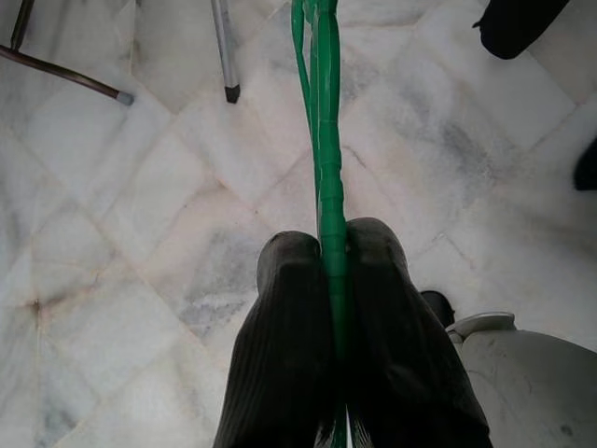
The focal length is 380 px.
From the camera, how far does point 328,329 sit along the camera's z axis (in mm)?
62

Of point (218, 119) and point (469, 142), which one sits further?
point (218, 119)

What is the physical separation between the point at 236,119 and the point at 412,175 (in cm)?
35.5

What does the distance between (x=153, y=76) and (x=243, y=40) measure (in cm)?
21.7

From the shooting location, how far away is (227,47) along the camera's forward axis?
678mm

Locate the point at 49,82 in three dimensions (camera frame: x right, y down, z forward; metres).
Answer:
(-0.598, -0.335, 0.904)

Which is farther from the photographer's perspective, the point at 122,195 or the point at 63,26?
the point at 63,26

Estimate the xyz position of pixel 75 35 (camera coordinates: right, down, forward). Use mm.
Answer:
(-539, -449, 905)

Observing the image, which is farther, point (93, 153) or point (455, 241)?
point (93, 153)

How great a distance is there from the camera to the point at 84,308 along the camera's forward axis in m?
0.785

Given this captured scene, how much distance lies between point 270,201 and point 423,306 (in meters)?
0.654

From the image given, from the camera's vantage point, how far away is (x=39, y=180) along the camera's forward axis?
87.1cm

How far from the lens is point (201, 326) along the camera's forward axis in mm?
714

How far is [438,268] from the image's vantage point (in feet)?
2.048

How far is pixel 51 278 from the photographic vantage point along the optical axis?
81.9 cm

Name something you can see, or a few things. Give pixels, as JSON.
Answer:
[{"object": "green hanger", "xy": [322, 113]}]

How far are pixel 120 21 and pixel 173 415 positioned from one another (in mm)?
864

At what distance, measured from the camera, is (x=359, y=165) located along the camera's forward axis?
679 millimetres
